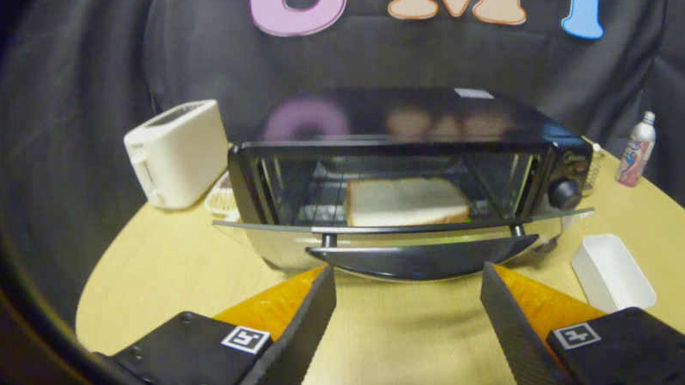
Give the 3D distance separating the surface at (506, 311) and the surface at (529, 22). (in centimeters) 76.1 centimeters
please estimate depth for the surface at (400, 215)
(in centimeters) 25.5 centimeters
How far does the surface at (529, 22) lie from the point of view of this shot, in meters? 0.465 meters
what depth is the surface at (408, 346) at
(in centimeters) 24.0 centimeters
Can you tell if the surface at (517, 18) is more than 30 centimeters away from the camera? Yep
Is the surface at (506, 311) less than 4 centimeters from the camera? Nope
